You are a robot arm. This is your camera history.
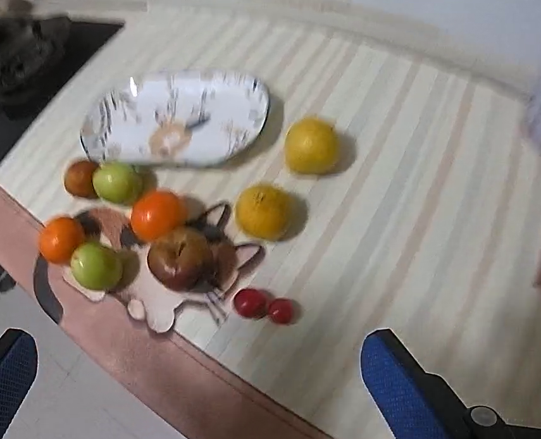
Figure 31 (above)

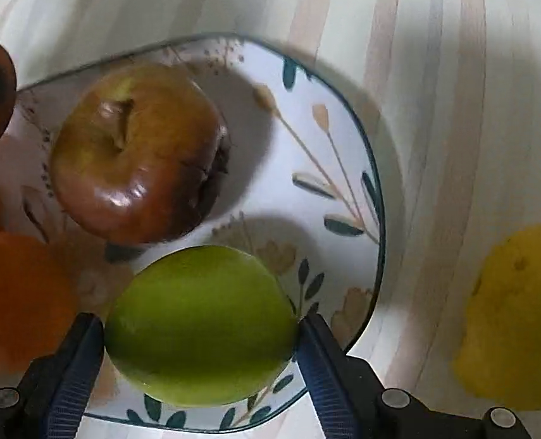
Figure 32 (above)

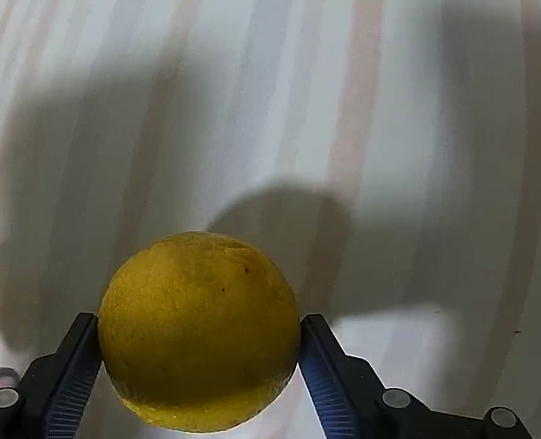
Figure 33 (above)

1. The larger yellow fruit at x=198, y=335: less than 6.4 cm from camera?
No
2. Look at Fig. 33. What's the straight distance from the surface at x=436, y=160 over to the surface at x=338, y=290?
About 6.3 cm
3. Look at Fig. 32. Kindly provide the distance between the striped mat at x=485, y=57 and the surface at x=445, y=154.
About 5.5 cm
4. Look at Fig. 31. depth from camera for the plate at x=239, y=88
About 49.2 cm
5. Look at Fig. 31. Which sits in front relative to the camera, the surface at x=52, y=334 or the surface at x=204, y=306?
The surface at x=204, y=306
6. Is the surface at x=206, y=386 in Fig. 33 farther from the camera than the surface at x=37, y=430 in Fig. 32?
Yes
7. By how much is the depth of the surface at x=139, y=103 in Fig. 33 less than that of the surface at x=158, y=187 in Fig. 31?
30.4 cm
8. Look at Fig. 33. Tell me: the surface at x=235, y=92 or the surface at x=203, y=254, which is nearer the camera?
The surface at x=203, y=254
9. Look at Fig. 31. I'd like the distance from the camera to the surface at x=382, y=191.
About 41.2 cm
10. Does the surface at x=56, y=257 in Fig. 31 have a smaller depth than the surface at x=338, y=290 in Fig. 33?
No
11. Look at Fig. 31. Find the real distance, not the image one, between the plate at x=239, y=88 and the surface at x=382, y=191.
About 22.7 cm
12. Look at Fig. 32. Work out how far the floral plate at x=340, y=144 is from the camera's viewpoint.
About 13.4 cm
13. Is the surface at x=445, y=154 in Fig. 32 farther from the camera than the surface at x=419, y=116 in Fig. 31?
No
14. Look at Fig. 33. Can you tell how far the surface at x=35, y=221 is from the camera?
About 17.2 cm
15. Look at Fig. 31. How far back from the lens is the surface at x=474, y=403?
About 30.2 cm
